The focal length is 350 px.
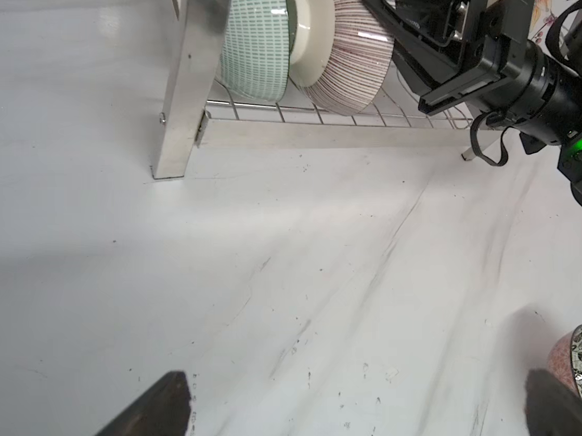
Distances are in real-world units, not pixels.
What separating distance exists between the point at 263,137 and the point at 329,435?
0.194m

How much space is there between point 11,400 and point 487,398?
330 mm

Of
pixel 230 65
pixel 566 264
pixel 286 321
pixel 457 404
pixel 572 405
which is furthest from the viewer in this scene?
pixel 566 264

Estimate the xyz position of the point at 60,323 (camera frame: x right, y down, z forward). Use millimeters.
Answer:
(-119, 51, 217)

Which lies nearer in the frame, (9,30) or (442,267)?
(9,30)

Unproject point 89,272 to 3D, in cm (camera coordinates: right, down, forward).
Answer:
(-11.3, 2.8, 23.2)

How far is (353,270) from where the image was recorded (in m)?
0.302

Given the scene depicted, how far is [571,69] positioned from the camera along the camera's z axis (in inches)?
9.09

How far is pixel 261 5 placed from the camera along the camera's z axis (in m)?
0.211

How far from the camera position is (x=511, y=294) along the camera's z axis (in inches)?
14.62

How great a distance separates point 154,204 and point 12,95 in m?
0.106

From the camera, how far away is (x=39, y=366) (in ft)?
0.681

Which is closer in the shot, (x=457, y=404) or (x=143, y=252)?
(x=143, y=252)

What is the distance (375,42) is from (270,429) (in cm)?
24.8

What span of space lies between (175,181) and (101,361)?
114mm

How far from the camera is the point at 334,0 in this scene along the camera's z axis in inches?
9.26

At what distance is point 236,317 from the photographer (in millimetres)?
251

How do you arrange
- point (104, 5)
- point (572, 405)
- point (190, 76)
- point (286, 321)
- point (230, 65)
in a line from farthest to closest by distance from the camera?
point (104, 5)
point (286, 321)
point (230, 65)
point (190, 76)
point (572, 405)

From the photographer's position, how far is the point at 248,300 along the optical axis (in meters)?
0.259

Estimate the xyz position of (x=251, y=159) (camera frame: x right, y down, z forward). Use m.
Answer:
(-0.031, -0.047, 0.308)

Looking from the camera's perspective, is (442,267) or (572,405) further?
(442,267)

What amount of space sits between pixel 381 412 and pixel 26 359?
0.214 m

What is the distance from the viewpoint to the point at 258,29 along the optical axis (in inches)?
8.55
